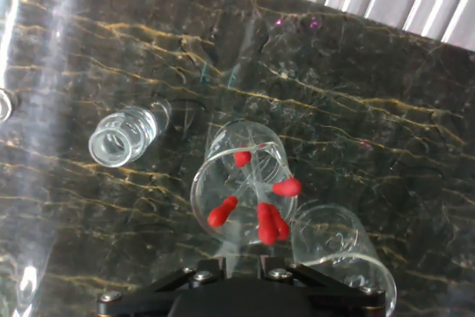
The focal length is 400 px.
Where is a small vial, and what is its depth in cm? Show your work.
Position in the image: (127, 131)
Edge pixels: (121, 111), (141, 154)
Size in pixels = √((141 − 121)² + (154 − 111)²) = 47 px
Real size ≈ 4.3 cm
Depth = focal length × real size / size in pixels = 400 × 4.3 / 47 = 36.6 cm
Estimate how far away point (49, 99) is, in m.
0.400
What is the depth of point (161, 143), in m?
0.412
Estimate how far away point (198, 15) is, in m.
0.372
